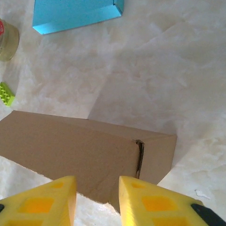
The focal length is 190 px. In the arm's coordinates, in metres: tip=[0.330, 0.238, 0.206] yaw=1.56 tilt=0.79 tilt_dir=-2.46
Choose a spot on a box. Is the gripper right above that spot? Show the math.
Box: at (68, 148)
Going straight down, the gripper lands at: (141, 167)
Gap right in the picture ≈ -0.056 m
Gap up in the picture ≈ 0.014 m
Picture right, in the arm's axes = (cos(yaw), sin(yaw)) = (cos(1.56), sin(1.56)) = (0.011, 1.000)
Picture up, in the arm's axes = (-sin(yaw), cos(yaw)) = (-1.000, 0.011)
Move = gap right × picture right + gap up × picture up = -0.056 × (0.011, 1.000) + 0.014 × (-1.000, 0.011) = (-0.015, -0.056) m
New position = tip + move = (0.330, 0.238) + (-0.015, -0.056) = (0.315, 0.182) m
Distance to move = √((-0.015)² + (-0.056)²) = 0.058 m
Lined up (within 0.02 m)? 0.058 ≥ 0.02, so no
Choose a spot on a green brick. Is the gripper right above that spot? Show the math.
Green brick: at (5, 93)
Going straight down, the gripper lands at: (141, 167)
Gap right in the picture ≈ -0.371 m
Gap up in the picture ≈ 0.133 m
Picture right, in the arm's axes = (cos(yaw), sin(yaw)) = (cos(1.56), sin(1.56)) = (0.011, 1.000)
Picture up, in the arm's axes = (-sin(yaw), cos(yaw)) = (-1.000, 0.011)
Move = gap right × picture right + gap up × picture up = -0.371 × (0.011, 1.000) + 0.133 × (-1.000, 0.011) = (-0.137, -0.370) m
New position = tip + move = (0.330, 0.238) + (-0.137, -0.370) = (0.193, -0.132) m
Distance to move = √((-0.137)² + (-0.370)²) = 0.395 m
Lined up (within 0.02 m)? 0.395 ≥ 0.02, so no
